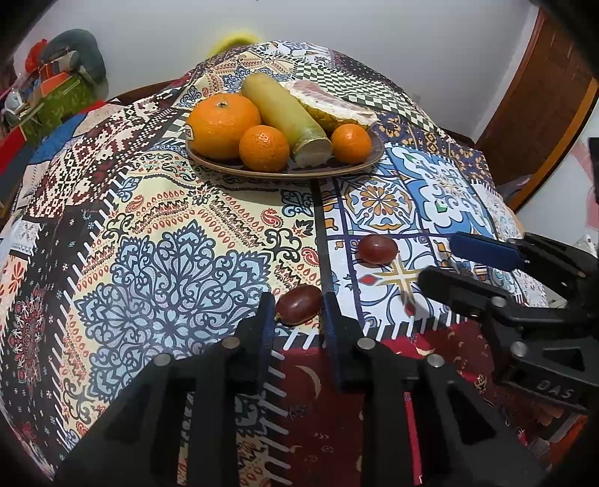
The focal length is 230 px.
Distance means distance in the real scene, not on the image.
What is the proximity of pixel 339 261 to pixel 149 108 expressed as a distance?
0.311m

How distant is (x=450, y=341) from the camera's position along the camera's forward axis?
114 millimetres

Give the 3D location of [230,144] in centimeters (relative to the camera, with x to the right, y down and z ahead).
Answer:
(-5.2, -7.1, 15.5)

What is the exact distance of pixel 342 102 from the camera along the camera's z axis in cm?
18.0

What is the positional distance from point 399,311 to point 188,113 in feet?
1.040

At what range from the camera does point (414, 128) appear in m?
0.277

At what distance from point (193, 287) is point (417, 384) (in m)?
0.119

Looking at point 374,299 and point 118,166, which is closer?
point 374,299

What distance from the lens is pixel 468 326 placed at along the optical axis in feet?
0.395

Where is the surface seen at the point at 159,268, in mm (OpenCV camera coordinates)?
(-83, 16, 118)

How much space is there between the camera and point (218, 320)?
0.112 metres

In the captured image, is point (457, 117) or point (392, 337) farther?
point (457, 117)

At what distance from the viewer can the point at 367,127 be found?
6.89 inches

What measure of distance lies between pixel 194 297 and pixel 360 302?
0.096m

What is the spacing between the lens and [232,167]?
0.158 meters

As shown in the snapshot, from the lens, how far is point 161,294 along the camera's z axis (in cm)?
11.1

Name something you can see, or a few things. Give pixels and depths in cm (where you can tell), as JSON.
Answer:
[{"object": "brown plate", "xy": [287, 174], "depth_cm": 14.4}, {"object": "small dark red fruit", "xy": [298, 305], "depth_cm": 11.5}, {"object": "wooden door", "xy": [539, 93]}, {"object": "tablecloth", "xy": [168, 262], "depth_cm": 12.2}]

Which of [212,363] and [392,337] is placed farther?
[392,337]
